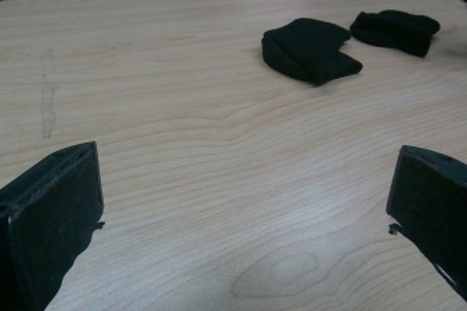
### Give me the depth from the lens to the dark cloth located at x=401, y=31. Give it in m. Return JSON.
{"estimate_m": 0.340}

